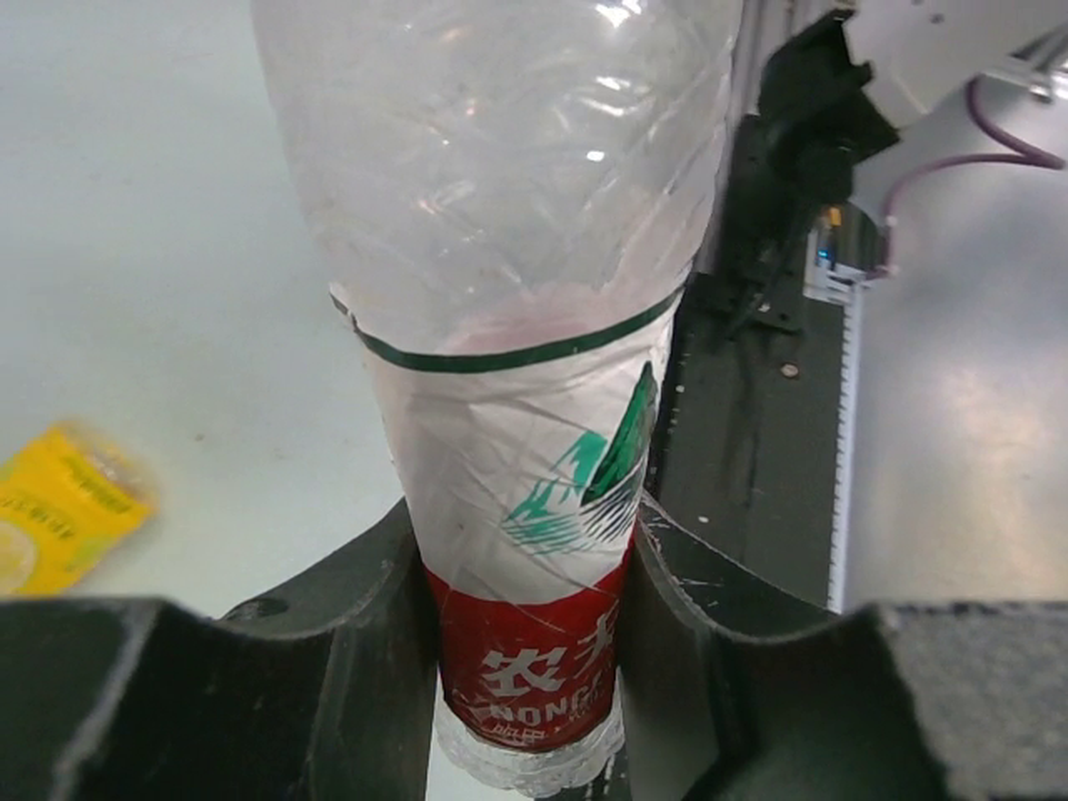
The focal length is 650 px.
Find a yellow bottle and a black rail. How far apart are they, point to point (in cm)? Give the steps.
Yellow bottle: pixel (67, 508), depth: about 31.1 cm
Black rail: pixel (751, 469), depth: about 43.2 cm
Offset in the image plane: about 36.8 cm
Depth offset = 43.2 - 31.1 = 12.1 cm
Straight-line distance = sqrt(offset in the image plane^2 + depth offset^2) = sqrt(36.8^2 + 12.1^2) = 38.7 cm
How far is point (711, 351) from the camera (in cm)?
46.2
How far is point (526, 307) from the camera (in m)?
0.070
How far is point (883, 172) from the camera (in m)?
0.552
